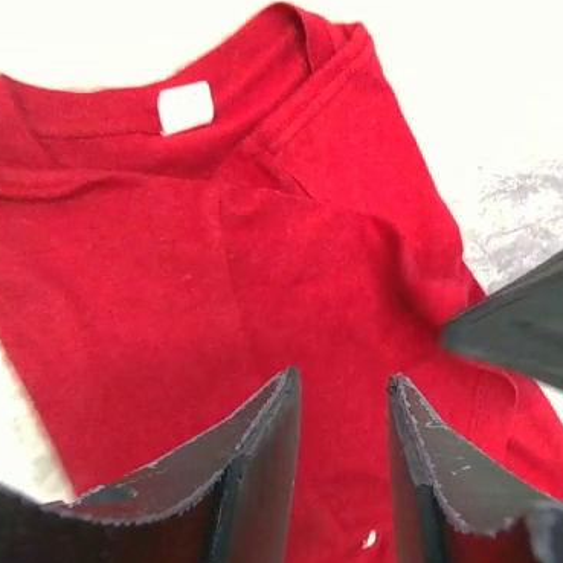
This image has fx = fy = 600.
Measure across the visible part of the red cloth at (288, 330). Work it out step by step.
True size ~ 23.7 cm
Edge pixels: (57, 447), (459, 245)
Size in pixels = sqrt((459 - 57)**2 + (447 - 245)**2) = 450 px
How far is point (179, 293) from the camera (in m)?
0.273
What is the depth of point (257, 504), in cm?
9.1
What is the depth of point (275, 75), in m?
0.318
